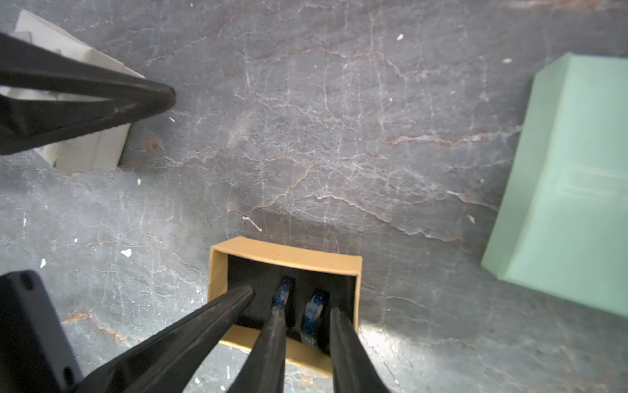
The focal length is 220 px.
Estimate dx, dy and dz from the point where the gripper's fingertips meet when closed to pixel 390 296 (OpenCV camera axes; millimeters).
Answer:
(42, -2, 18)

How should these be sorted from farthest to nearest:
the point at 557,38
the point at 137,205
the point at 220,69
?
the point at 137,205, the point at 220,69, the point at 557,38

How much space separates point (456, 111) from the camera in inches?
4.01

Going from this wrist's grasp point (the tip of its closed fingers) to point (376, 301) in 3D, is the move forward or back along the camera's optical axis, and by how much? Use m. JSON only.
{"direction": "forward", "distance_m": 0.020}

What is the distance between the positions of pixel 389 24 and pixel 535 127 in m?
0.077

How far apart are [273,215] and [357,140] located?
6.2cm

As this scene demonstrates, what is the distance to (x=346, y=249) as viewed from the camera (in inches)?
4.71

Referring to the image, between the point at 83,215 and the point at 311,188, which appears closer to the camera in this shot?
the point at 311,188

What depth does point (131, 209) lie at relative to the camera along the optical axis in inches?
6.70

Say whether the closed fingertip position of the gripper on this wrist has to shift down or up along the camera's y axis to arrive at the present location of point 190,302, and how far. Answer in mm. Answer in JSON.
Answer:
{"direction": "down", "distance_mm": 19}

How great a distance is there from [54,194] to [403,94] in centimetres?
29.9

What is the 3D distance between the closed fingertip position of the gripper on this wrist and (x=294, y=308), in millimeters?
24

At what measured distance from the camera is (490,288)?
100 millimetres

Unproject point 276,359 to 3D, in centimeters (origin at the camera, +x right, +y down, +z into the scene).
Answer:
(-1.0, 4.9, 7.1)

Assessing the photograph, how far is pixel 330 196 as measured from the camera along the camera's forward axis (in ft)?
0.398

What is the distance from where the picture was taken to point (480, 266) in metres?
0.101

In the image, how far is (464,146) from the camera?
0.333 feet

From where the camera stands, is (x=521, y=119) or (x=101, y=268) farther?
(x=101, y=268)

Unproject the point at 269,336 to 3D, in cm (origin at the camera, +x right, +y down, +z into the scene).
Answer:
(-1.3, 4.5, 7.6)

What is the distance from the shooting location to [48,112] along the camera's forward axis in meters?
0.093

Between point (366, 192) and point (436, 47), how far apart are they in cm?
7.1

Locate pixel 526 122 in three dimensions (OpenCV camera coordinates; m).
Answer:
(0.092, -0.028, 0.091)

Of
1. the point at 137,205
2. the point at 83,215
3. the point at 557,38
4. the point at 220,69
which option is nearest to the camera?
the point at 557,38

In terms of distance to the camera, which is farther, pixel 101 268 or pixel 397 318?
pixel 101 268

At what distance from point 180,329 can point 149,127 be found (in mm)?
136

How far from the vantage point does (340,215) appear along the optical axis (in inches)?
4.73

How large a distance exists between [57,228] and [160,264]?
12.9 cm
